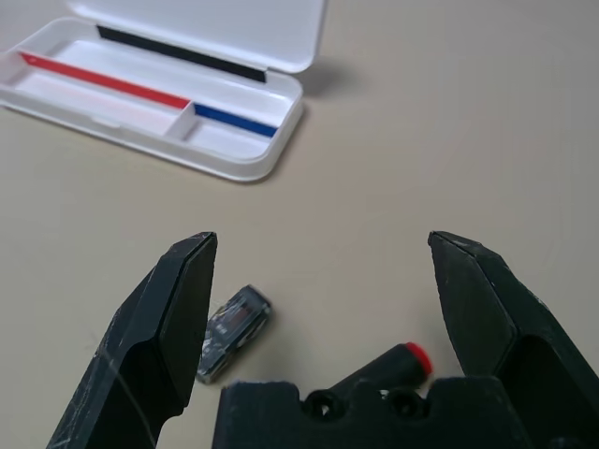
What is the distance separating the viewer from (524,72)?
285 mm

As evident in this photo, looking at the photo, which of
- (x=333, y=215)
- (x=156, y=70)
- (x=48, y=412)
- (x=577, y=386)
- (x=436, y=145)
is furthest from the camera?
(x=156, y=70)

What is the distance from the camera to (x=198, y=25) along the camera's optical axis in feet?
0.840

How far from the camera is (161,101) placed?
0.787 ft

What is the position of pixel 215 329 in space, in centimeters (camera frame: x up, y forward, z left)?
(-4.4, 15.2, 3.2)

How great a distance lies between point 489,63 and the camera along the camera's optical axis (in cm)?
29.0

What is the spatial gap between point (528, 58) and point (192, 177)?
0.284 metres

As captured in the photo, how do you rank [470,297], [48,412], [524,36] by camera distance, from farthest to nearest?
[524,36] → [48,412] → [470,297]

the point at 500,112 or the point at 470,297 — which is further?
the point at 500,112

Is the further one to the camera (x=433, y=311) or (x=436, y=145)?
(x=436, y=145)

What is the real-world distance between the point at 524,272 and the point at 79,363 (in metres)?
0.214

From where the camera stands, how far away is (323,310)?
173 millimetres

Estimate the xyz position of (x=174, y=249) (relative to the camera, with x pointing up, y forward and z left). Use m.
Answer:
(-0.007, 0.103, 0.033)

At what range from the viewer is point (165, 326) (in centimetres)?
7.9

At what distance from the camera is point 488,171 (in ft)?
0.738

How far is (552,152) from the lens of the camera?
0.236 m

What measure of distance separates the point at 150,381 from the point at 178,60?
247mm

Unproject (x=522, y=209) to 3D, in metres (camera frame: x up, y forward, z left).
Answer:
(0.008, 0.210, -0.131)

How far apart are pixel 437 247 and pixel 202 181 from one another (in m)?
0.144

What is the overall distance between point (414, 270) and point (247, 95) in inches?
6.35

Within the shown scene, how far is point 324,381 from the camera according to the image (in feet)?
0.510

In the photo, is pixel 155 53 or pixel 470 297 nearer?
pixel 470 297

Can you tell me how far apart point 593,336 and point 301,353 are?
0.446 ft
